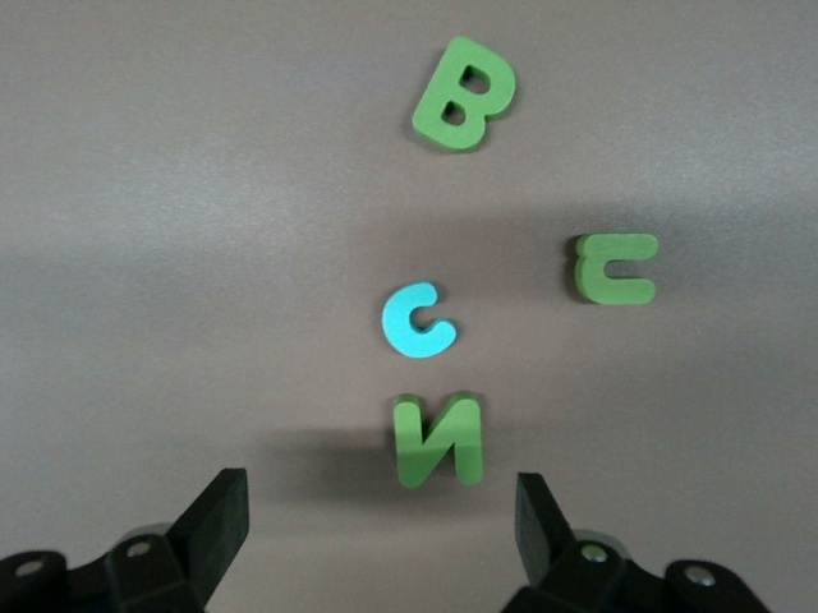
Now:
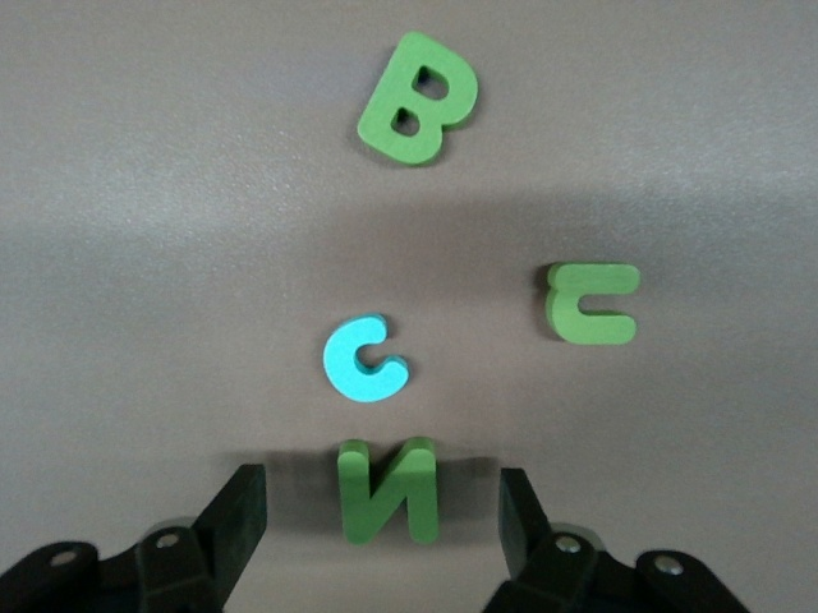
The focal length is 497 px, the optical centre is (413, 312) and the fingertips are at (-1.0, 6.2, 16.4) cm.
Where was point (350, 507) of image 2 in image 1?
[404, 453]
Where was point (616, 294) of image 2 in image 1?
[637, 260]
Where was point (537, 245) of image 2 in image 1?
[567, 219]
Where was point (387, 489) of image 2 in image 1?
[437, 436]
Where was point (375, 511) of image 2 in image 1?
[426, 455]
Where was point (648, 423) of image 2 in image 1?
[667, 377]
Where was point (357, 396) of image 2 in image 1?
[411, 353]
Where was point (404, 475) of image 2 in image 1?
[452, 424]
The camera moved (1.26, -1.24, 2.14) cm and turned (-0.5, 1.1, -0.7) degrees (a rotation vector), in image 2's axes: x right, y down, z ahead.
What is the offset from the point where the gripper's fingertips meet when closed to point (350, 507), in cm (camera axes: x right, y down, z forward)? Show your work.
Same point in image 1: (404, 453)
Lens distortion: small
With the camera's turn undone = (404, 453) rotated by (0.5, -1.1, 0.7) degrees = (393, 448)
Disparity in y = 448 − 507 = -59 px
Pixels from centre = 448 − 312 = 136 px
Depth = (focal length × move down − pixels from centre × move ahead) / disparity = (497 × (-1.24) − 136 × 2.14) / (-59) = (-616.28 − 291.04) / (-59) = -907.32 / (-59) = 15.4 cm
Right of the camera = (x − centre x) × depth / focal length = (350 − 413) × 15.4 / 497 = -2.0 cm
Down from the camera = (y − centre y) × depth / focal length = (507 − 312) × 15.4 / 497 = 6.0 cm
Offset = (right, down, depth) − fingertips = (-2.0, 6.0, 15.4) − (-1.0, 6.2, 16.4) = (-1.0, -0.2, -1.0) cm
Between the fingers? yes
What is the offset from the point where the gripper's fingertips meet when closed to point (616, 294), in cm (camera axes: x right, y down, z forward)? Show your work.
Same point in image 1: (637, 260)
Lens distortion: small
With the camera's turn undone = (637, 260) rotated by (0.5, -1.1, 0.7) degrees = (626, 259)
Disparity in y = 259 − 294 = -35 px
Pixels from centre = 259 − 312 = -53 px
Depth = (focal length × move down − pixels from centre × move ahead) / disparity = (497 × (-1.24) − (-53) × 2.14) / (-35) = (-616.28 − (-113.42)) / (-35) = -502.86 / (-35) = 14.4 cm
Right of the camera = (x − centre x) × depth / focal length = (616 − 413) × 14.4 / 497 = 5.9 cm
Down from the camera = (y − centre y) × depth / focal length = (294 − 312) × 14.4 / 497 = -0.5 cm
Offset = (right, down, depth) − fingertips = (5.9, -0.5, 14.4) − (-1.0, 6.2, 16.4) = (6.9, -6.7, -2.0) cm
Between the fingers? no
